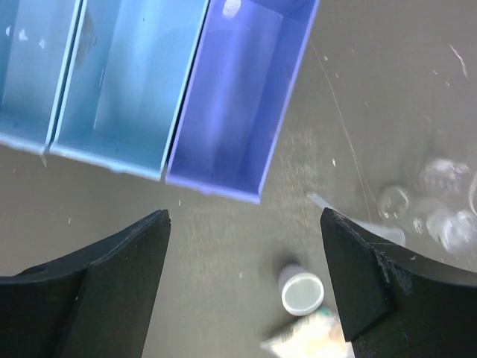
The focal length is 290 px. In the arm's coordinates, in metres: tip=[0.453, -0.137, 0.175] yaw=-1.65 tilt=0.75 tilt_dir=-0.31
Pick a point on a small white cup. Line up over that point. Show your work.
Small white cup: pixel (302, 290)
Where the gripper would land: (226, 191)
Gap right in the picture ≈ 0.083 m
Gap up in the picture ≈ -0.117 m
Picture right, in the arm's axes = (cos(yaw), sin(yaw)) = (cos(-1.65), sin(-1.65)) = (-0.079, -0.997)
Picture up, in the arm's axes = (-sin(yaw), cos(yaw)) = (0.997, -0.079)
Move = gap right · picture right + gap up · picture up = 0.083 · (-0.079, -0.997) + (-0.117) · (0.997, -0.079) = (-0.123, -0.074) m
Target = tip + move = (0.453, -0.137) + (-0.123, -0.074) = (0.330, -0.211) m
Distance to move = √((-0.123)² + (-0.074)²) = 0.144 m
Lined up already (within 0.02 m)? 0.144 ≥ 0.02, so no
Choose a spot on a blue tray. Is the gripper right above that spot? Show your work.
Blue tray: pixel (252, 45)
Where the gripper would land: (226, 191)
Gap right in the picture ≈ 0.035 m
Gap up in the picture ≈ 0.125 m
Picture right, in the arm's axes = (cos(yaw), sin(yaw)) = (cos(-1.65), sin(-1.65)) = (-0.079, -0.997)
Picture up, in the arm's axes = (-sin(yaw), cos(yaw)) = (0.997, -0.079)
Move = gap right · picture right + gap up · picture up = 0.035 · (-0.079, -0.997) + 0.125 · (0.997, -0.079) = (0.122, -0.045) m
Target = tip + move = (0.453, -0.137) + (0.122, -0.045) = (0.575, -0.182) m
Distance to move = √(0.122² + (-0.045)²) = 0.130 m
Lined up (within 0.02 m)? 0.130 ≥ 0.02, so no
